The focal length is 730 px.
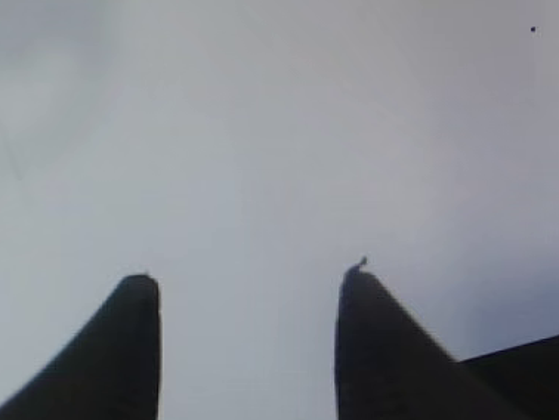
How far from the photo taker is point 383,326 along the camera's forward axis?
10.1 centimetres

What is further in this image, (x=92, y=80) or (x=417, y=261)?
(x=417, y=261)

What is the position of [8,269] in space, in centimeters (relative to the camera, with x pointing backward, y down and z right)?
(-30.3, 2.5, -11.3)

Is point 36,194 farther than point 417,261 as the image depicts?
No

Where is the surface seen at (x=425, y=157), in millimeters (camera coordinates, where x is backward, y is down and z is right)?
(-318, -23, 63)

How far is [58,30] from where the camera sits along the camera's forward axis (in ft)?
0.920

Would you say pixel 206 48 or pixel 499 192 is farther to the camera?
pixel 499 192

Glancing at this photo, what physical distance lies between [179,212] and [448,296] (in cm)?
12.6

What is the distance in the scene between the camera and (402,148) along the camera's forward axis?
1.034ft

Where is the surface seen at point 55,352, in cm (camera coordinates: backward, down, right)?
(-31.4, 6.1, -9.6)

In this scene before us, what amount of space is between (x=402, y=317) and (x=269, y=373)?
0.236 m

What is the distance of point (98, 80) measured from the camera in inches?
11.34

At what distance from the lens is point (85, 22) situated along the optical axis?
0.281 meters

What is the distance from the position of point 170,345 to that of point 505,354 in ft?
0.498

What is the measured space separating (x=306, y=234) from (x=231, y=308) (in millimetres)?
46

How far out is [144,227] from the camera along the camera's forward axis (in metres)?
0.307

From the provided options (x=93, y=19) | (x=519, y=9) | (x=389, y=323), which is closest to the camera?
(x=389, y=323)

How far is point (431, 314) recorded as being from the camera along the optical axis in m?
0.337

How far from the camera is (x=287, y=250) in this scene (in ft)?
1.047

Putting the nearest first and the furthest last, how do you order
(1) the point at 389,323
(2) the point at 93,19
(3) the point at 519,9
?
(1) the point at 389,323, (2) the point at 93,19, (3) the point at 519,9

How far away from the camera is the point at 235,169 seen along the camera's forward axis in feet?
1.005

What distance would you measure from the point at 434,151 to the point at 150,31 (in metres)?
0.131

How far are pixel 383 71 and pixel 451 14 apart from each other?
37mm
